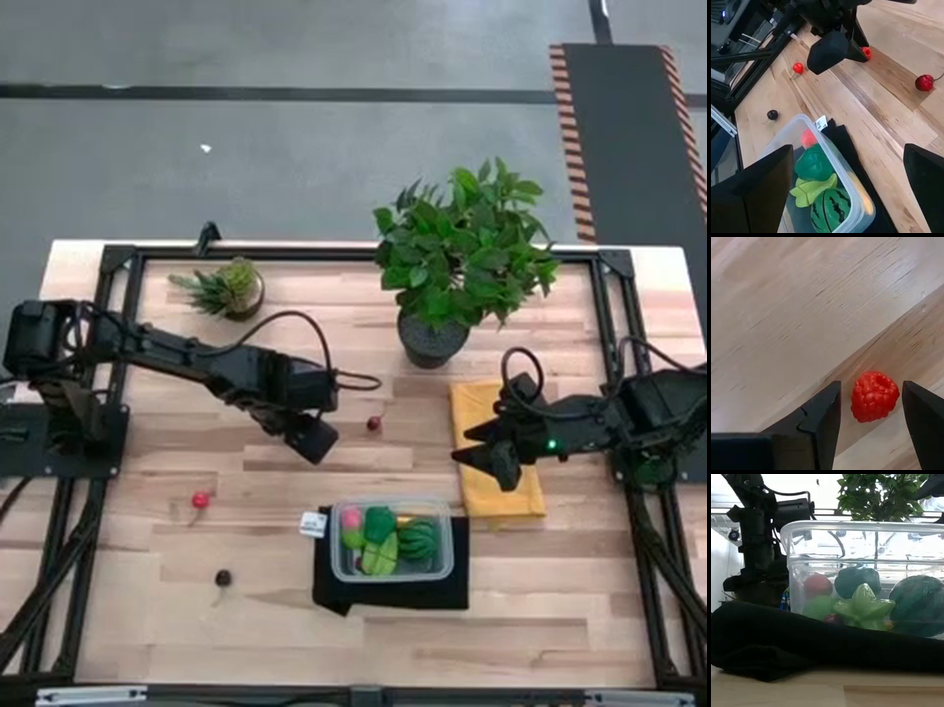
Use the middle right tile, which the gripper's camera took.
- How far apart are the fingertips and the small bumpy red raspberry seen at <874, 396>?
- approx. 0.6 cm
